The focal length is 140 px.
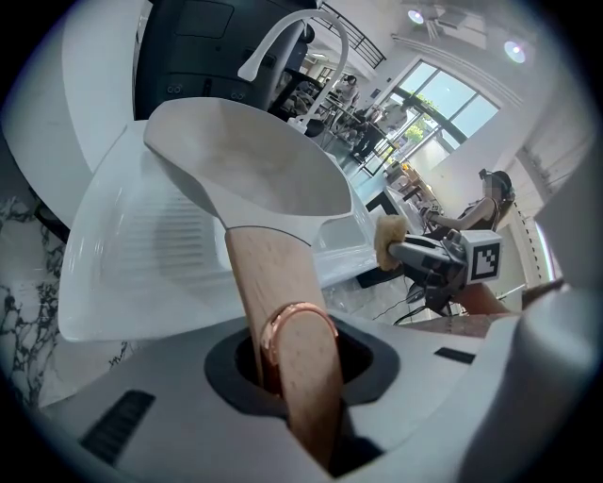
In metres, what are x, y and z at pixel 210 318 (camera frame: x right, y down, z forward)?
(-0.113, 0.097, 0.146)

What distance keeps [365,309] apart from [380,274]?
41.0 centimetres

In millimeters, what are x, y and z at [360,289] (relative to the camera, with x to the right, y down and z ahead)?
(640, 530, 1443)

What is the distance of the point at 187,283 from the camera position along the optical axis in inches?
6.33

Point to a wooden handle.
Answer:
(273, 312)

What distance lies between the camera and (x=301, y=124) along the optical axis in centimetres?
31.9

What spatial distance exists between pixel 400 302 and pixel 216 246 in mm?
2329

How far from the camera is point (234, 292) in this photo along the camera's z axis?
185 millimetres

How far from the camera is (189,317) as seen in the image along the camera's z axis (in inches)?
5.31

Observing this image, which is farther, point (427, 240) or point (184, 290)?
point (427, 240)

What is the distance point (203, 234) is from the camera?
22.4 cm

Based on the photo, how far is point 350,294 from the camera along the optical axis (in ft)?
4.390

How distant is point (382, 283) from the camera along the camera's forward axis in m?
1.693

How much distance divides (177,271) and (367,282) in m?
1.592

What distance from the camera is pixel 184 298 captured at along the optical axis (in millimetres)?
146

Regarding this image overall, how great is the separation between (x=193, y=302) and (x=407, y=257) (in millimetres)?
313

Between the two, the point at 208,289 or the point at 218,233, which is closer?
the point at 208,289
